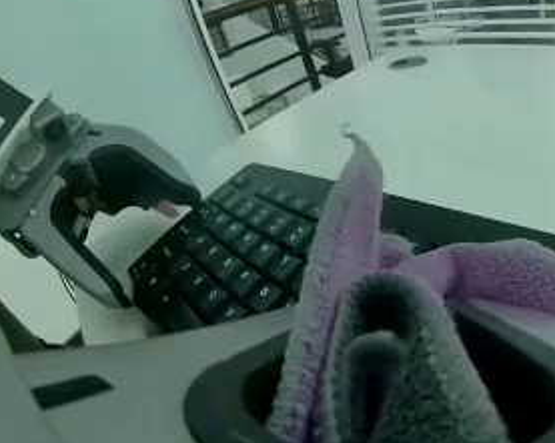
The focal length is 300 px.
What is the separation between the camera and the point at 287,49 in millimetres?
2025

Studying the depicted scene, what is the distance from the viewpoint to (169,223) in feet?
0.99

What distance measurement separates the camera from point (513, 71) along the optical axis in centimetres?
26.3

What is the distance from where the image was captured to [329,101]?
0.39 meters

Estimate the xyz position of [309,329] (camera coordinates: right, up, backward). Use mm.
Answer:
(7, -26, -74)

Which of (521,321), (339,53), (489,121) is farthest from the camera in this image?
(339,53)

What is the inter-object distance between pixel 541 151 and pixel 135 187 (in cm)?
34.3

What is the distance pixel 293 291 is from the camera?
0.16 m

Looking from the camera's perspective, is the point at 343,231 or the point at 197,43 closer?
the point at 343,231

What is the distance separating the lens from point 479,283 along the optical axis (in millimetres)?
81

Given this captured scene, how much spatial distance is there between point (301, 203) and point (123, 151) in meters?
0.16

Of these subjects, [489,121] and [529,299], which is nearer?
[529,299]

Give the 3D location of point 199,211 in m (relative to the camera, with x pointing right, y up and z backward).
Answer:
(-0.062, 0.007, -0.256)

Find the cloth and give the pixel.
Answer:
[377, 325]

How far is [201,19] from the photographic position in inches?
46.52

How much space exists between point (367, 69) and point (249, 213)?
1.224 ft

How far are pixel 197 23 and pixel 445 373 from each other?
4.831ft

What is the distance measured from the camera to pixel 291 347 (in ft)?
0.24
